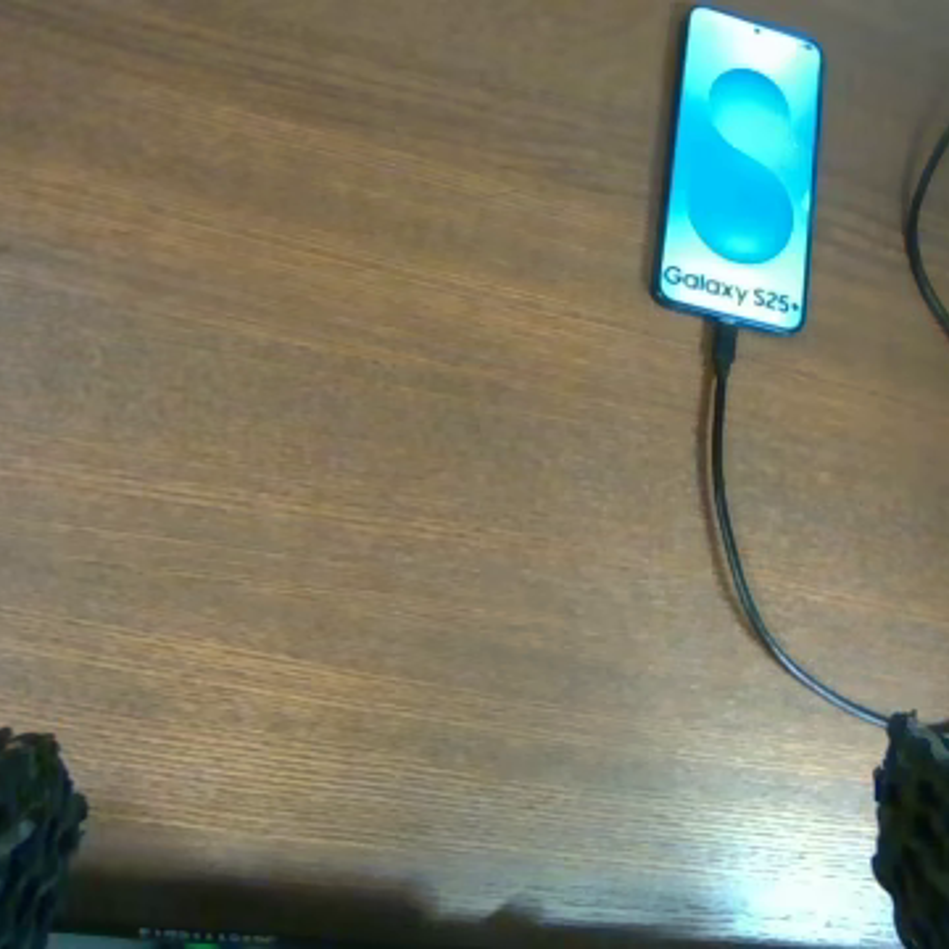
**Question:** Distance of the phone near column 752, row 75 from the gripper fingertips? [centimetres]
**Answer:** ~41.6 centimeters

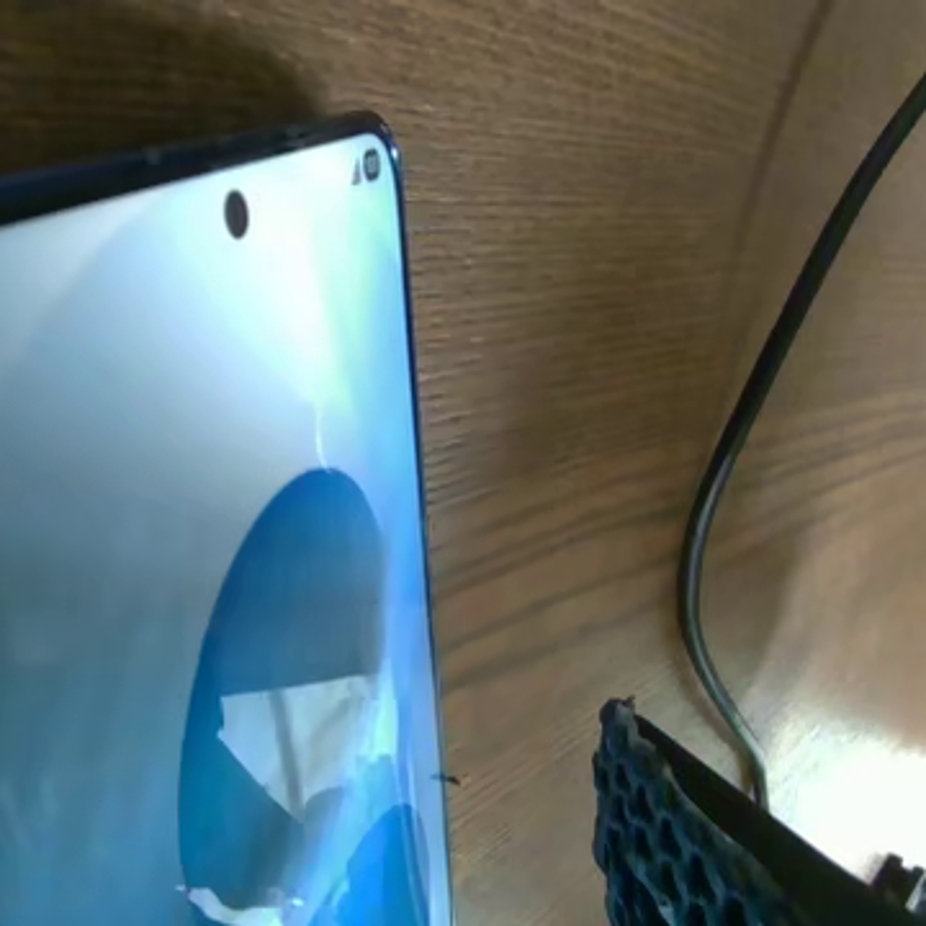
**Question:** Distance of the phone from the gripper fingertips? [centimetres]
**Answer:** ~2.6 centimeters

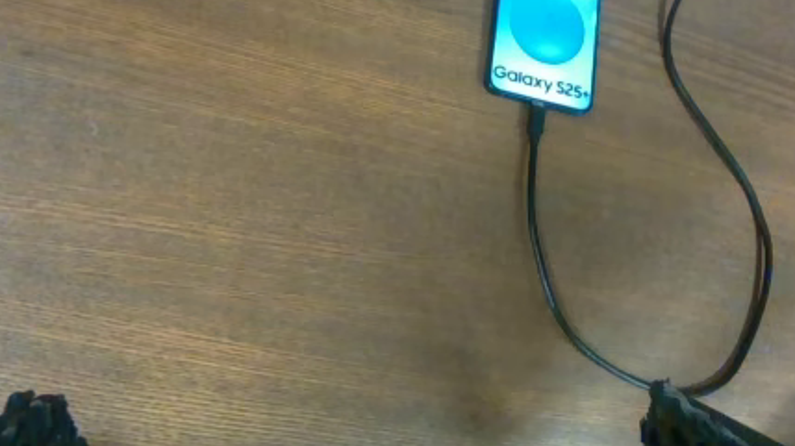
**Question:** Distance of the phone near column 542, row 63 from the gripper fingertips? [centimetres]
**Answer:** ~34.6 centimeters

